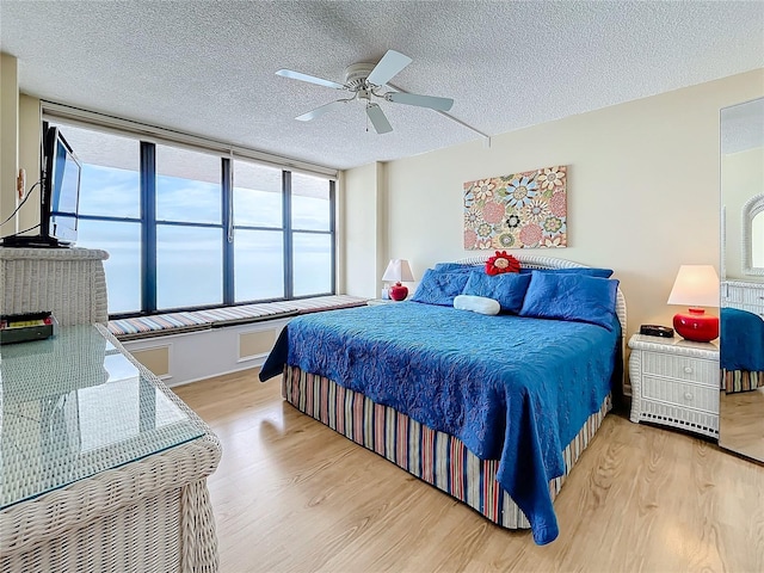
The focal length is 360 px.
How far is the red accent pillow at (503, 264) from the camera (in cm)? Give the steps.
Edges: (484, 263), (520, 263)
Actual size ≈ 34.1 cm
Size in pixels = 520 − 484 = 36 px
Distance = focal length × actual size ÷ size in pixels = 360 × 34.1 ÷ 36 = 341.0 cm
